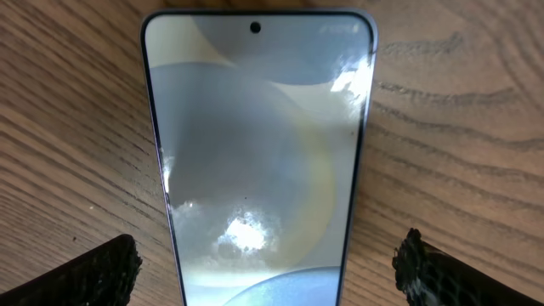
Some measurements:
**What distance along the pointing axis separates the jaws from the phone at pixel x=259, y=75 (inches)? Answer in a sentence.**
Looking down the gripper's axis, the fingertips are behind the phone at pixel x=259, y=75 by 0.9in.

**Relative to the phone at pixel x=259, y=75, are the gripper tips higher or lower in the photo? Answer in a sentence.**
In the photo, the gripper tips appear lower than the phone at pixel x=259, y=75.

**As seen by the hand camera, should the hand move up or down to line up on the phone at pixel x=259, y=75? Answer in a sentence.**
The gripper, to aim squarely at the phone at pixel x=259, y=75, must move in the image up.

